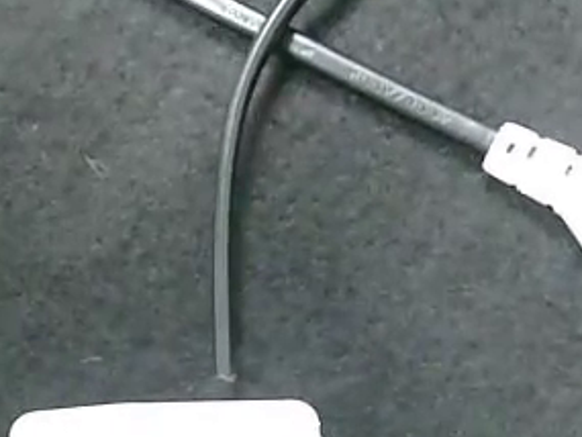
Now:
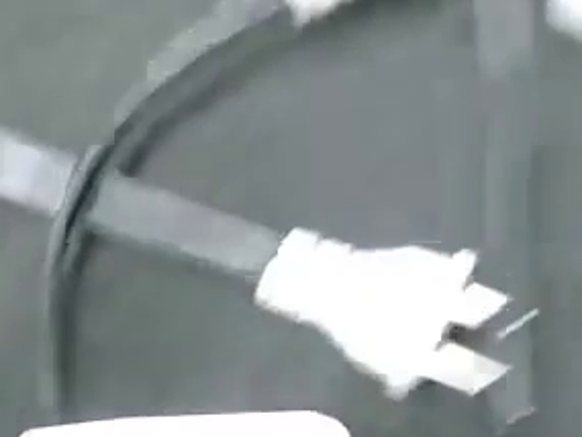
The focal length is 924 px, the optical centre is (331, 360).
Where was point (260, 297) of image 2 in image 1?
[485, 170]
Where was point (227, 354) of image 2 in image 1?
[439, 226]
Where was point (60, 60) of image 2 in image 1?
out of view
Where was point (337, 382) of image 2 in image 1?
[567, 281]
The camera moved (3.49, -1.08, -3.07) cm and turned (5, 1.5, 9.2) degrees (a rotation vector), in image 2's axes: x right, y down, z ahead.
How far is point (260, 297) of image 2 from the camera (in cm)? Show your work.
In image 1: (485, 170)
Lens distortion: small
With the camera's turn undone = (485, 170) rotated by (-5, -1.5, -9.2) degrees = (433, 233)
Disparity in x = 433 - 260 = 173 px
Pixels from centre = 433 - 331 = 102 px
Depth = (focal length × move right - pixels from centre × move ahead) / disparity = (924 × 3.49 - 102 × (-3.07)) / 173 = (3224.76 - (-313.14)) / 173 = 3537.9 / 173 = 20.5 cm
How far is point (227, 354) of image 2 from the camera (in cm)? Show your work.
In image 1: (439, 226)
Lens distortion: small
With the camera's turn undone = (439, 226) rotated by (-5, -1.5, -9.2) degrees = (398, 294)
Disparity in x = 398 - 227 = 171 px
Pixels from centre = 398 - 331 = 67 px
Depth = (focal length × move right - pixels from centre × move ahead) / disparity = (924 × 3.49 - 67 × (-3.07)) / 171 = (3224.76 - (-205.69)) / 171 = 3430.45 / 171 = 20.1 cm
